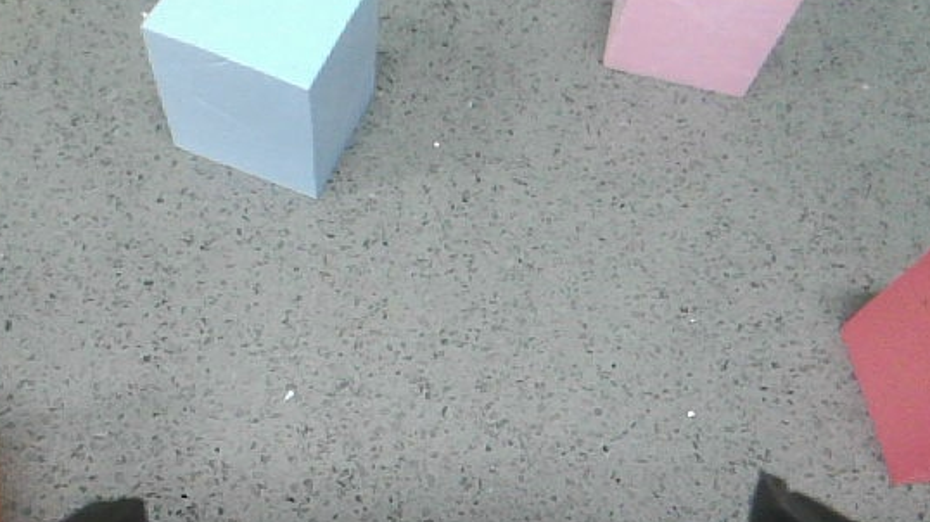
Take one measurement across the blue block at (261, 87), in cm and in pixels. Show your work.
Real size ≈ 8.3 cm
Edge pixels: (158, 87), (374, 87)
Apparent size = 374 − 158 = 216 px
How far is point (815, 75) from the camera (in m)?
0.379
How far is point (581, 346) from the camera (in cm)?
31.1
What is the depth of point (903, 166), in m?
0.361
